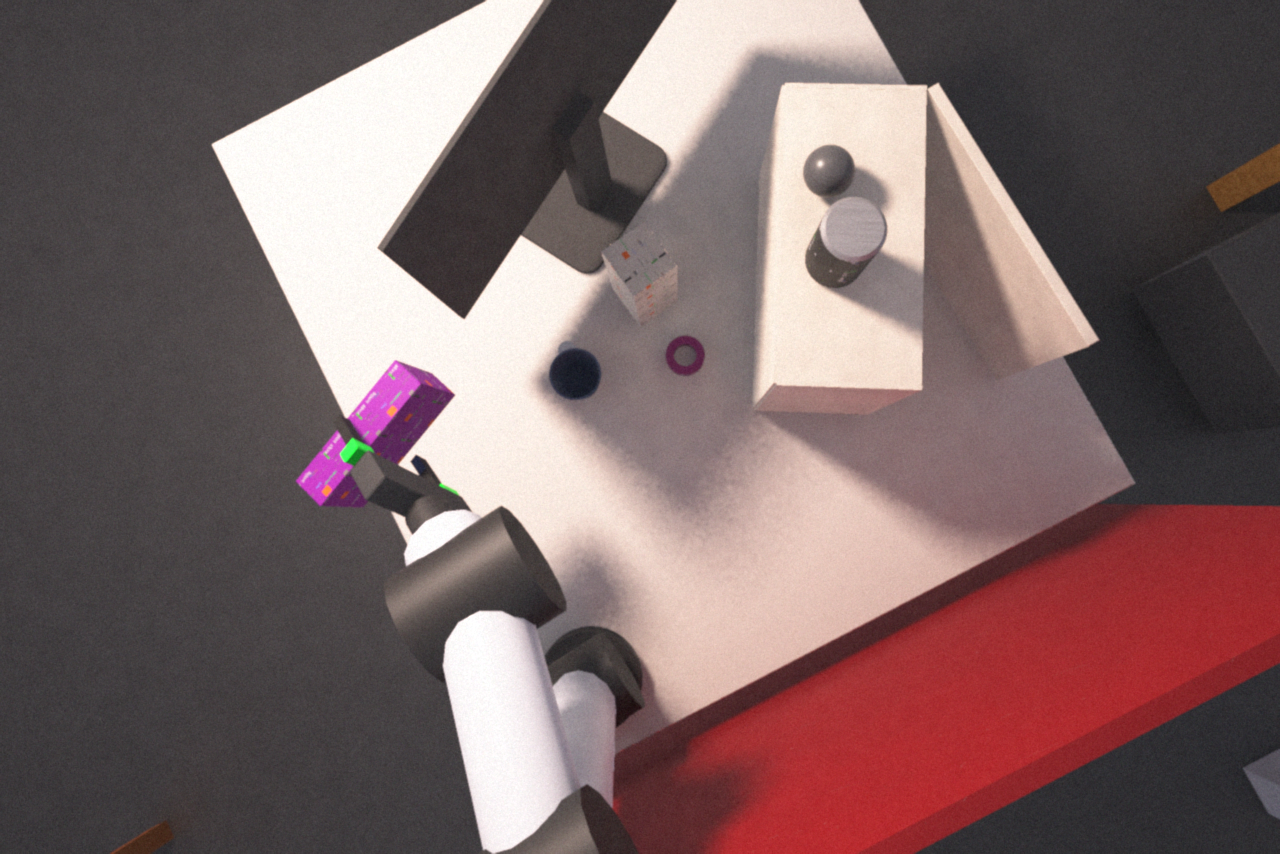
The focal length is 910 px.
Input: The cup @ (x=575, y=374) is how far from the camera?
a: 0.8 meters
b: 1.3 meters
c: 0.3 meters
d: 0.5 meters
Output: b: 1.3 meters
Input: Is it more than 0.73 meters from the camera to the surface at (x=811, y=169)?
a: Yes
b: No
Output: a: Yes
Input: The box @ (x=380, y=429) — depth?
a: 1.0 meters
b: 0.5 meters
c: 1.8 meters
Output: a: 1.0 meters
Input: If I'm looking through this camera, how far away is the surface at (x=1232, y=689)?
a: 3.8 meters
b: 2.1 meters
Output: b: 2.1 meters
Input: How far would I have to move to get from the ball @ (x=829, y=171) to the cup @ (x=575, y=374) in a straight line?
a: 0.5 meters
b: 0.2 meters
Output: a: 0.5 meters
